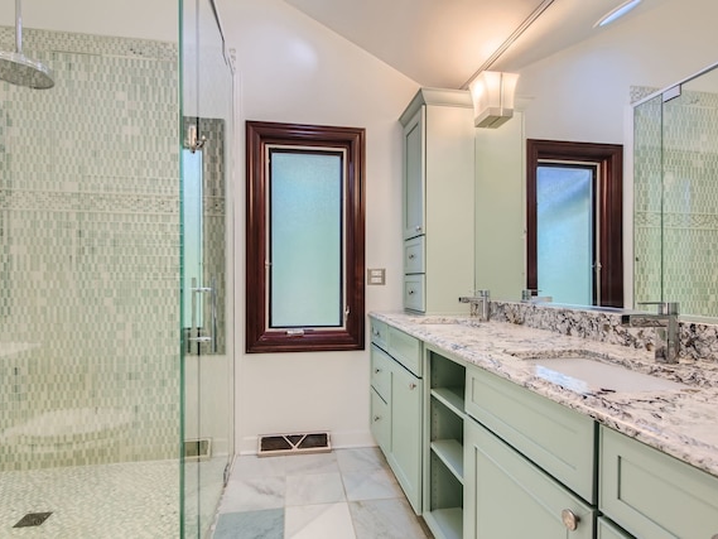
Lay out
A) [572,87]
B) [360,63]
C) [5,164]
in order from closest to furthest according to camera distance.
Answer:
[572,87], [5,164], [360,63]

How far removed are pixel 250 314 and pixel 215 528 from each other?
1.08 metres

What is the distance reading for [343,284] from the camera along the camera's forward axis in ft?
8.09

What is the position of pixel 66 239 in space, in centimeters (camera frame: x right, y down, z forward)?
(-151, -16, 195)

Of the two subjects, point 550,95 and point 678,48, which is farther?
point 550,95

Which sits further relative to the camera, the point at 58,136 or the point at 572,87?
the point at 58,136

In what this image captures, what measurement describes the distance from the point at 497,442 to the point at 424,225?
4.46 ft

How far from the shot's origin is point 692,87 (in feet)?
3.52

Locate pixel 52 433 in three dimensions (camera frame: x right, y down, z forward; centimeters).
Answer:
(-155, 83, 192)

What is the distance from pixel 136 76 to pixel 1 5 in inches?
26.2

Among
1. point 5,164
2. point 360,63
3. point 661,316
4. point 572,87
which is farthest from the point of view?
point 360,63

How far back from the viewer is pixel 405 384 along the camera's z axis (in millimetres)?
1751

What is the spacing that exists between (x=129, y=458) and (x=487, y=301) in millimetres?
2086

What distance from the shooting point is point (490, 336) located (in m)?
1.48

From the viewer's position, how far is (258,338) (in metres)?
2.33

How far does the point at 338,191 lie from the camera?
2482 mm

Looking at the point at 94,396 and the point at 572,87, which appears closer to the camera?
the point at 572,87

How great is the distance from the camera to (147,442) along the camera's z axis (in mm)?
2051

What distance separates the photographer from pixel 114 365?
6.62 ft

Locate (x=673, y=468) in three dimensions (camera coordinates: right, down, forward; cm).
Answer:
(44, 28, 54)

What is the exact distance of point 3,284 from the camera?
1.86 metres

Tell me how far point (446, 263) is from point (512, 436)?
4.38 ft

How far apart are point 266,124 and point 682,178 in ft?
6.67
